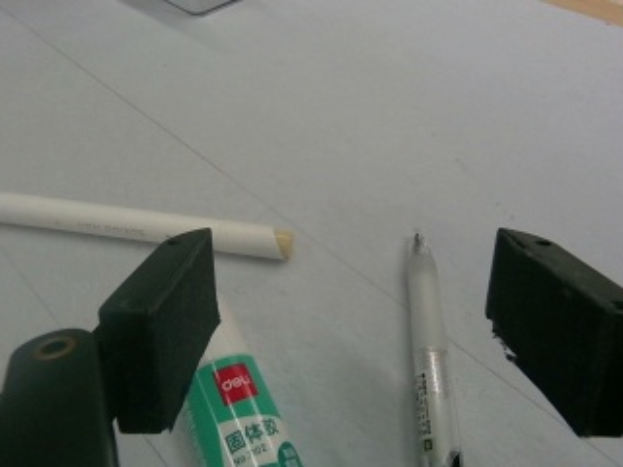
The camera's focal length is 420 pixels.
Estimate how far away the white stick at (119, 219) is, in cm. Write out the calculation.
Physical span ≈ 1.3 cm
Edges: (117, 238), (121, 207)
Span in pixels = √((121 - 117)² + (238 - 207)²) = 31 px
Depth = focal length × physical span / span in pixels = 420 × 1.3 / 31 = 17.6 cm
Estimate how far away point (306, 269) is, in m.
0.17
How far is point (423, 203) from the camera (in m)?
0.19
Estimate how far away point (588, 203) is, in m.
0.20
